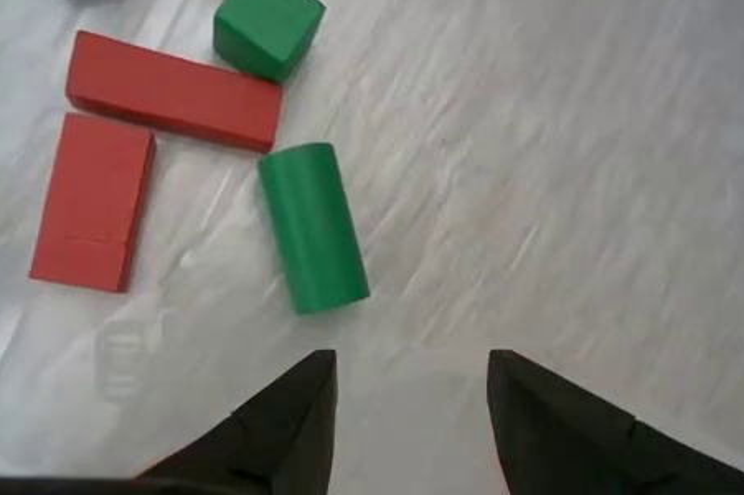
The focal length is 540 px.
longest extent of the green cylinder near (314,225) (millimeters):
61
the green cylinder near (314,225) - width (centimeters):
2.9
